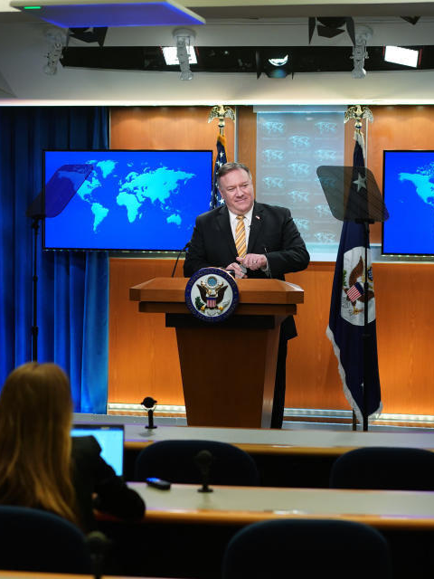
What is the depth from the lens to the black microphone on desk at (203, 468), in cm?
242.0
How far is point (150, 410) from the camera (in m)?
3.592
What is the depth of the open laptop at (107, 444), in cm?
276.6
